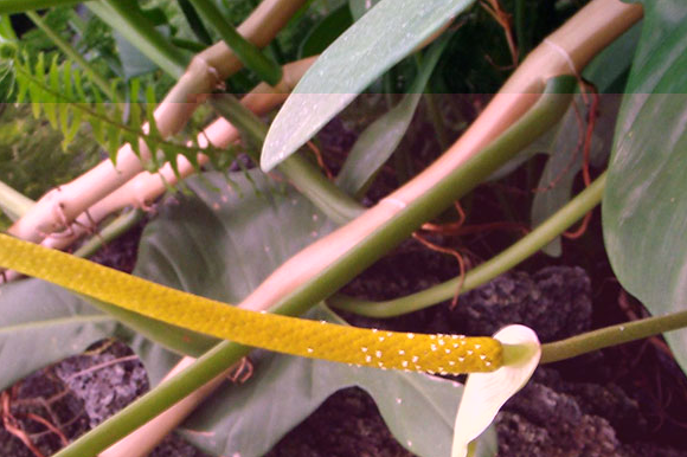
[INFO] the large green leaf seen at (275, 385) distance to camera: 13.5 in
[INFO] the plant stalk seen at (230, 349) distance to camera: 10.8 in
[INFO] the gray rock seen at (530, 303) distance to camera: 13.7 in
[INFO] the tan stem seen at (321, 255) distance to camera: 13.0 in
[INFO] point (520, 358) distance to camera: 8.0 in
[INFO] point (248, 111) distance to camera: 13.6 in
